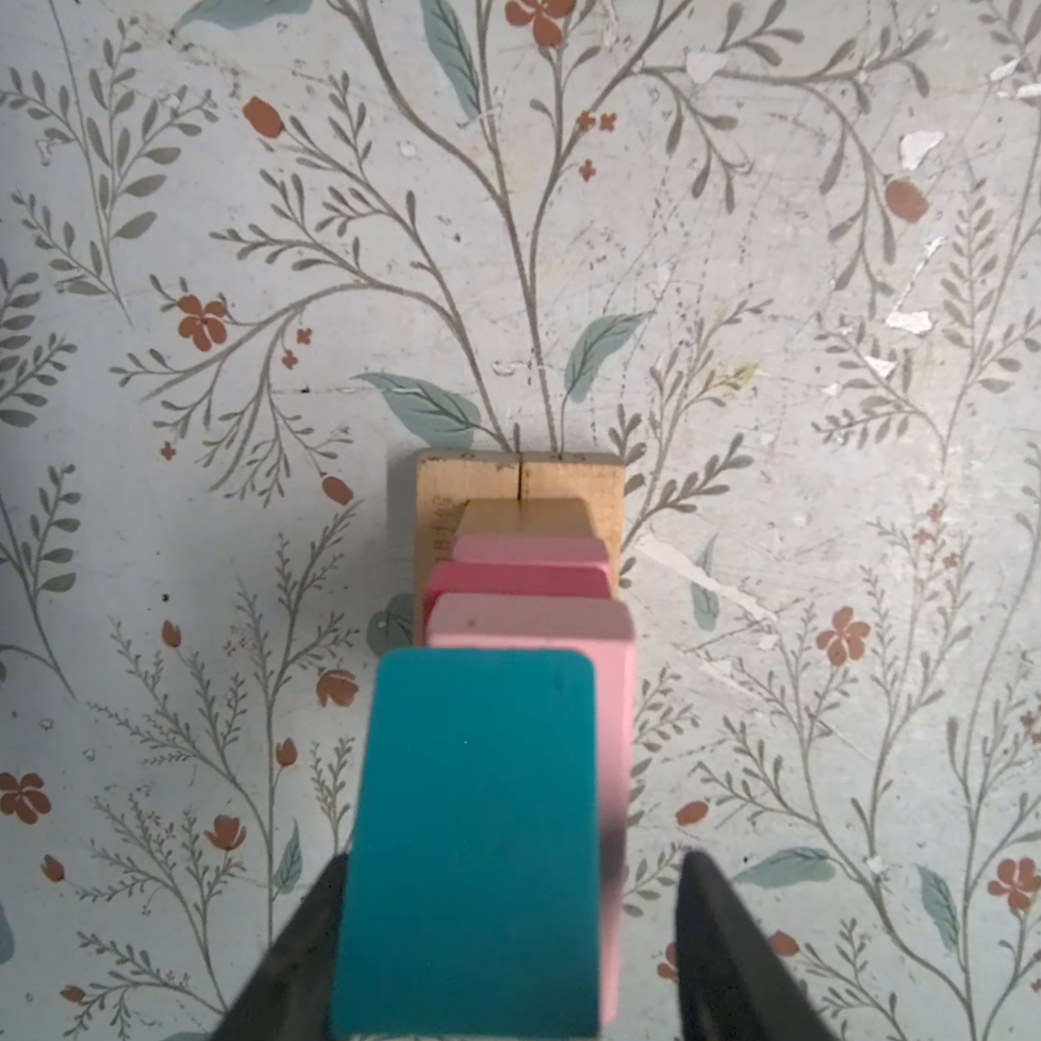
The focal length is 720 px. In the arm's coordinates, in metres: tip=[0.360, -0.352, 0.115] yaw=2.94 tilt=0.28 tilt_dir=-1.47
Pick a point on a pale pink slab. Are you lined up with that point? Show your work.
Pale pink slab: pixel (529, 620)
Spot straight below the gripper: (511, 900)
Offset right in the image ≈ 0.002 m
Offset up in the image ≈ 0.030 m
Image right, in the arm's axes = (cos(yaw), sin(yaw)) = (cos(2.94), sin(2.94)) = (-0.980, 0.200)
Image up, in the arm's axes = (-sin(yaw), cos(yaw)) = (-0.200, -0.980)
Move = offset right * image right + offset up * image up = 0.002 * (-0.980, 0.200) + 0.030 * (-0.200, -0.980) = (-0.008, -0.029) m
New position = tip + move = (0.360, -0.352) + (-0.008, -0.029) = (0.352, -0.381) m
Distance to move = sqrt((-0.008)^2 + (-0.029)^2) = 0.030 m
Lined up (within 0.02 m)? 0.030 >= 0.02, so no
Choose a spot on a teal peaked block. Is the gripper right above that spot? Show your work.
Teal peaked block: pixel (481, 843)
Spot straight below the gripper: (511, 900)
Offset right in the image ≈ -0.003 m
Offset up in the image ≈ 0.014 m
Image right, in the arm's axes = (cos(yaw), sin(yaw)) = (cos(2.94), sin(2.94)) = (-0.980, 0.200)
Image up, in the arm's axes = (-sin(yaw), cos(yaw)) = (-0.200, -0.980)
Move = offset right * image right + offset up * image up = -0.003 * (-0.980, 0.200) + 0.014 * (-0.200, -0.980) = (0.000, -0.014) m
New position = tip + move = (0.360, -0.352) + (0.000, -0.014) = (0.360, -0.366) m
Distance to move = sqrt(0.000^2 + (-0.014)^2) = 0.014 m
Lined up (within 0.02 m)? 0.014 < 0.02, so yes
